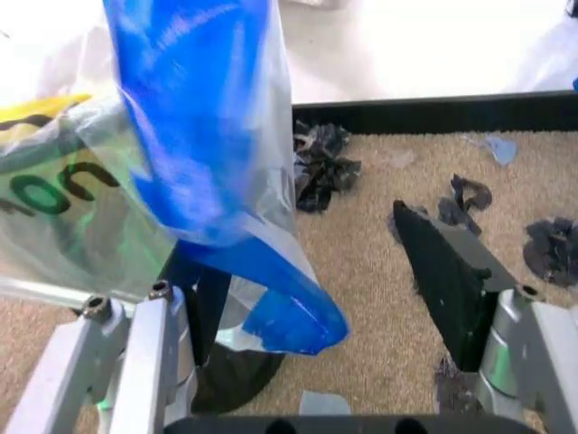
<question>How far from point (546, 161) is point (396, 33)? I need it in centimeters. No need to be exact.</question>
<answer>26 centimeters.</answer>
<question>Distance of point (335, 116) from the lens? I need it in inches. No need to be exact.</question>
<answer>21 inches.</answer>
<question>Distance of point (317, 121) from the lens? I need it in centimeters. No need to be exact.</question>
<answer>56 centimeters.</answer>
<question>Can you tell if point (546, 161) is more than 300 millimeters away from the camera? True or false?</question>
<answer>True.</answer>
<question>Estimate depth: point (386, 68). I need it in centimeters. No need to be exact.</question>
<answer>48 centimeters.</answer>
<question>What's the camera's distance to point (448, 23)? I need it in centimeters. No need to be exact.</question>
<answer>43 centimeters.</answer>
